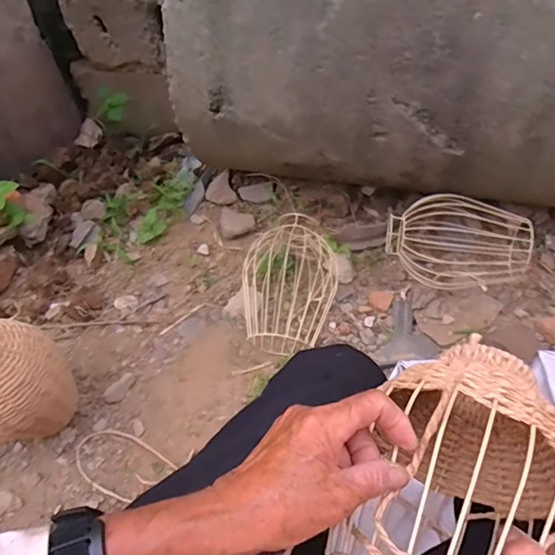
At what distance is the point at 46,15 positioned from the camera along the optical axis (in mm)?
1193

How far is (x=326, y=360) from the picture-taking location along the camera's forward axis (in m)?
0.489

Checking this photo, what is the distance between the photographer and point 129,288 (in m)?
1.085

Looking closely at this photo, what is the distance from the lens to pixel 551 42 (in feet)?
2.430

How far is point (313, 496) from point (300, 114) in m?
0.730

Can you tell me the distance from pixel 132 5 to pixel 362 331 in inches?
32.75

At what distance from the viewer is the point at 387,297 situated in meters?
1.015

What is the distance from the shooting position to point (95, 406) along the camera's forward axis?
0.900m

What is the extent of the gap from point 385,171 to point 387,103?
0.144m

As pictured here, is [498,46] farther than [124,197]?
No

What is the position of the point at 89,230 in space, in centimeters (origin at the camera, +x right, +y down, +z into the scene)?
(-43.8, -10.8, 116.8)

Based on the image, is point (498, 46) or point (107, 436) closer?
point (498, 46)

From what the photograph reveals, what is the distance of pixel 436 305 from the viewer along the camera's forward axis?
3.190 ft

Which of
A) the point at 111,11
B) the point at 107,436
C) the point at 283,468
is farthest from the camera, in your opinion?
the point at 111,11

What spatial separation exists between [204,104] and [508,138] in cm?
53.6

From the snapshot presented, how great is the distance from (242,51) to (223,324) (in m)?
0.502

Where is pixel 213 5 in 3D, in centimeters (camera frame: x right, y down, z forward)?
(-10.7, -45.3, 85.1)

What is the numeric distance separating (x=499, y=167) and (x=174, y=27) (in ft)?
2.001

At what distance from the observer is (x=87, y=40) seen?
1167mm

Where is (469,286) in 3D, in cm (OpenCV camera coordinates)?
(38.5, 1.9, 99.6)

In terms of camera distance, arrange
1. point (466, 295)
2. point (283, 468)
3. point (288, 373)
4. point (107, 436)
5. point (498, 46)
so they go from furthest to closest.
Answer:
point (466, 295) > point (107, 436) > point (498, 46) > point (288, 373) > point (283, 468)

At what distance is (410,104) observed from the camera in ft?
2.706

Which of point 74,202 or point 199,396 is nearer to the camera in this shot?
point 199,396
